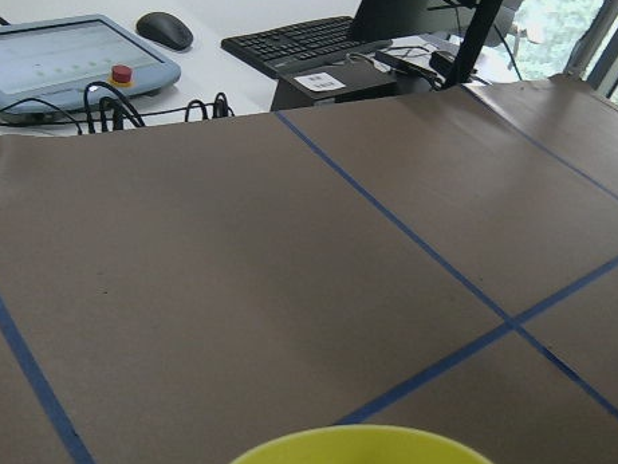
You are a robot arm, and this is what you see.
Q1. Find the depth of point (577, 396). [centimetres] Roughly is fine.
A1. 55

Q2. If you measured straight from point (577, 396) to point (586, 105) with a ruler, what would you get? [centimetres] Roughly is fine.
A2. 78

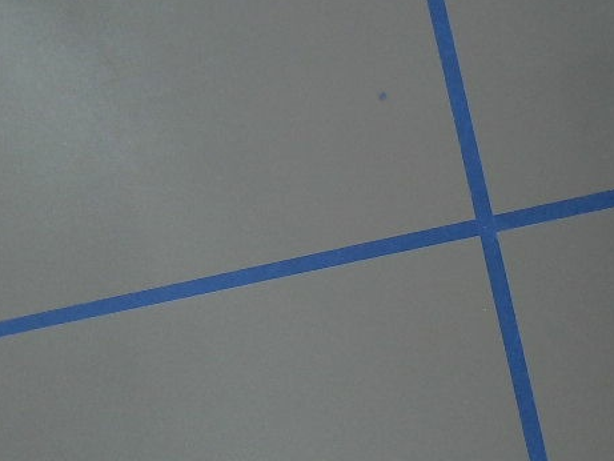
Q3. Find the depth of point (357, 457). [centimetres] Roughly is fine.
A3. 37

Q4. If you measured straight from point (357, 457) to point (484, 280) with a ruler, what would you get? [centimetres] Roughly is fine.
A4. 13

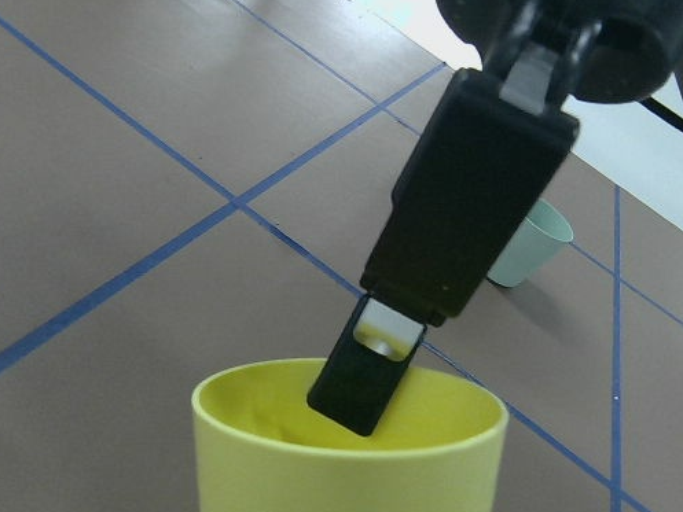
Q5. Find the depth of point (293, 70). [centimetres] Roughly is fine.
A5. 82

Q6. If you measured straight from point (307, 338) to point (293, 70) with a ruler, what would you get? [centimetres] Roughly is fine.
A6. 46

